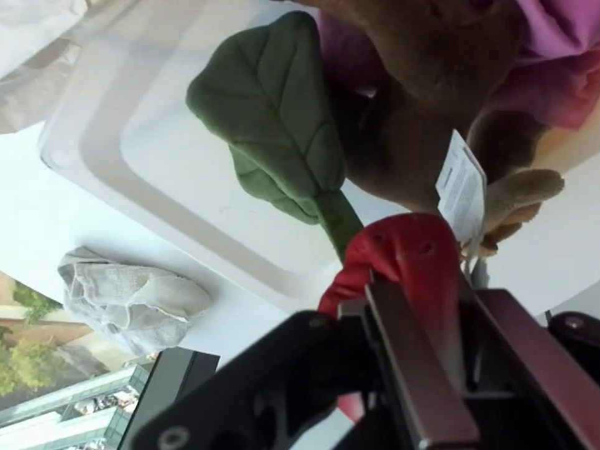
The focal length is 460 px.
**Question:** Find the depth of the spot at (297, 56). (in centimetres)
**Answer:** 19.6 cm

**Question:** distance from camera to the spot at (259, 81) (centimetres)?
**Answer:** 19.5 cm

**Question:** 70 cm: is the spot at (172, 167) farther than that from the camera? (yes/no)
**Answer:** no

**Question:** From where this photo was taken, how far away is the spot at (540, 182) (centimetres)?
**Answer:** 21.4 cm

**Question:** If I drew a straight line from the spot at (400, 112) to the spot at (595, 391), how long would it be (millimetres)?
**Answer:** 146 mm

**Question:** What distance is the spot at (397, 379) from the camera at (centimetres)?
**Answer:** 8.8 cm

